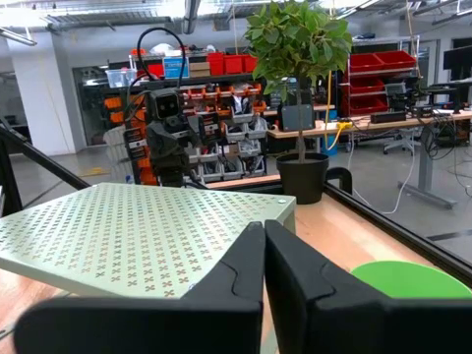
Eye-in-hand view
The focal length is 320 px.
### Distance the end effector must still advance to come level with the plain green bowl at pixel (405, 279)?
207 mm

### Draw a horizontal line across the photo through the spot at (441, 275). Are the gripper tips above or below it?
above

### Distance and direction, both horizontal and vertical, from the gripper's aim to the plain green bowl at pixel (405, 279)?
right: 197 mm, down: 185 mm

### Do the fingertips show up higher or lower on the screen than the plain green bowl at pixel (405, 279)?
higher

